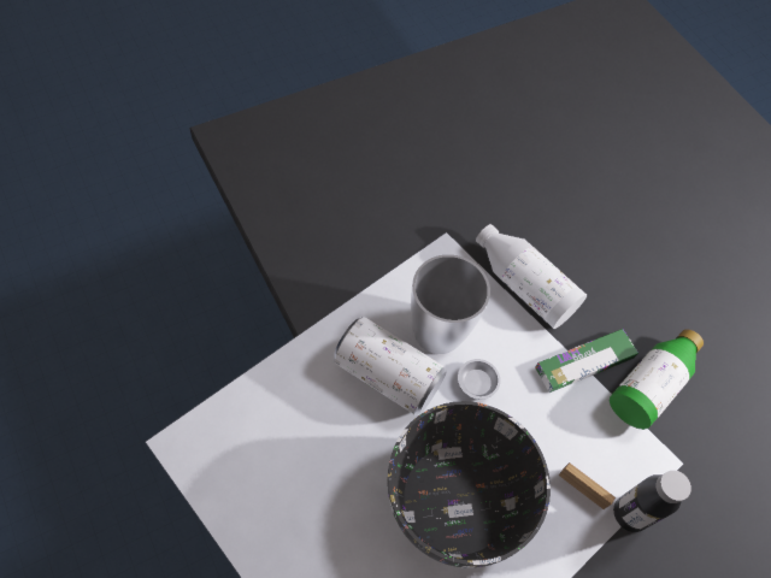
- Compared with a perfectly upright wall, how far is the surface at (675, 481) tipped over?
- 90 deg
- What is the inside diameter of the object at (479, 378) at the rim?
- 0.046 m
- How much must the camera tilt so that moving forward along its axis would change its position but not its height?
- 60 deg
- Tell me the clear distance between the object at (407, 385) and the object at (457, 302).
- 0.017 m
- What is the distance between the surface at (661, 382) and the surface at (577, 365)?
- 0.099 m
